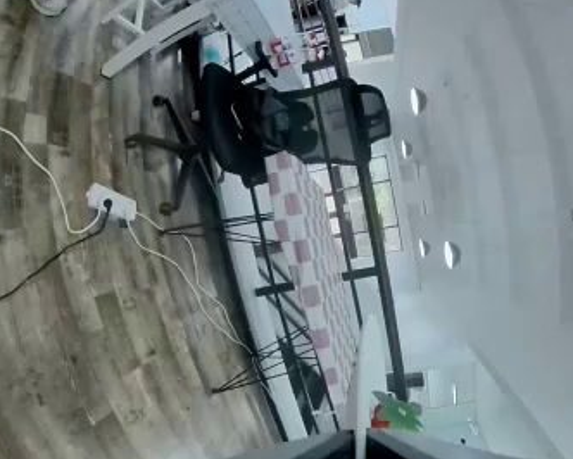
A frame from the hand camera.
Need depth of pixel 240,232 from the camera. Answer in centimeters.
204.7 cm or so.

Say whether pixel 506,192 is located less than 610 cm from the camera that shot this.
Yes

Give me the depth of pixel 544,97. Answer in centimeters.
Maybe 266.5 cm.

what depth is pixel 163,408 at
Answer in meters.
1.048 m, roughly.

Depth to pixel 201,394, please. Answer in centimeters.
It's about 129.7 cm away.

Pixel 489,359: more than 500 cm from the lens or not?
No

